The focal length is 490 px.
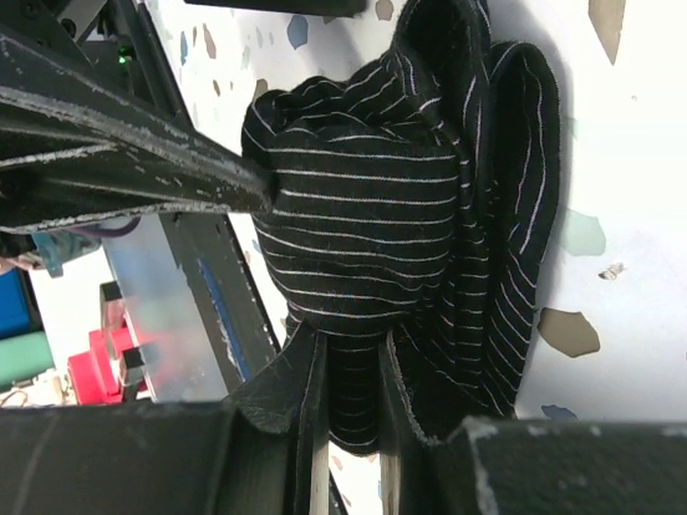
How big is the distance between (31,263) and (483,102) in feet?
2.60

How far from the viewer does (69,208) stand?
129 millimetres

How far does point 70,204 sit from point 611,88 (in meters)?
0.13

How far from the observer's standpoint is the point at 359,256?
0.11 m

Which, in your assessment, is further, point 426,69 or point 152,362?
point 152,362

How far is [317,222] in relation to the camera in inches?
4.39

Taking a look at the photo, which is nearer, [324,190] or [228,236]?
[324,190]

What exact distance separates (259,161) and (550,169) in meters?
0.07

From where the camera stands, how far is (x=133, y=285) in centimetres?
61.3

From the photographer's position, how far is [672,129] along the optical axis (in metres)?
0.09

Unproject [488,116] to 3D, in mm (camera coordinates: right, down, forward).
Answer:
(30, -29, 101)

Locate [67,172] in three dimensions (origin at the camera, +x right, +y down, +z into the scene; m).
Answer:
(-0.070, -0.022, 0.125)

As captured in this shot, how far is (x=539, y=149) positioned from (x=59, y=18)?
147 mm

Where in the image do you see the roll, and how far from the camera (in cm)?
(376,214), 10.7 cm

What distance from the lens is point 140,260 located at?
53.9 cm

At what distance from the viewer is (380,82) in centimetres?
12.4

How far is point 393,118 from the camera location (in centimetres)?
12.0
